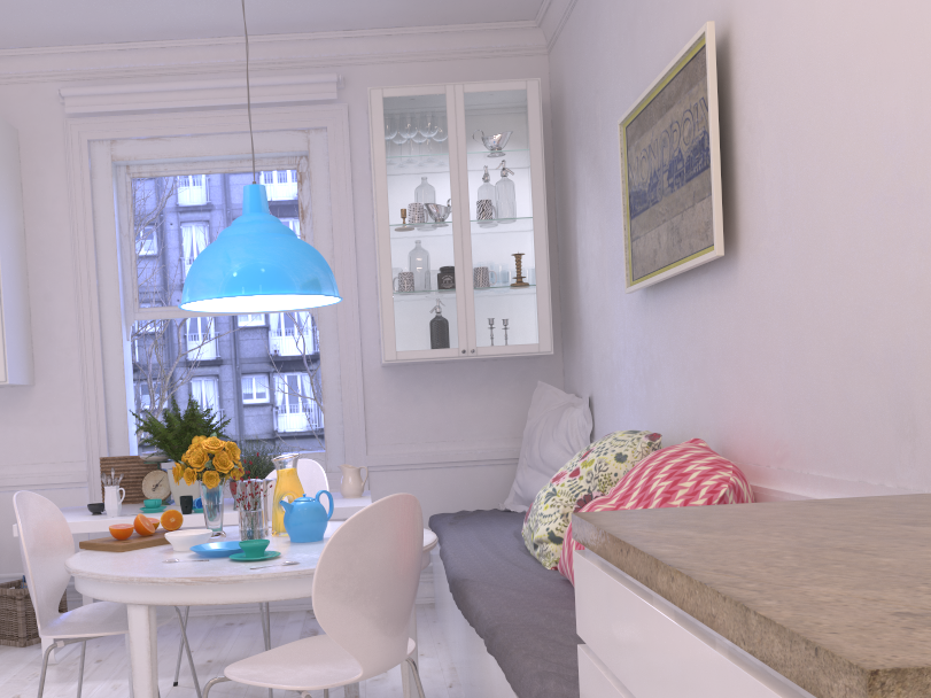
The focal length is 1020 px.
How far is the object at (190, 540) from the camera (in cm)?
315.6
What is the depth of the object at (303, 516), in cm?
320.6
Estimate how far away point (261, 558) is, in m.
2.873
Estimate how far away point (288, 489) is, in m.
3.323
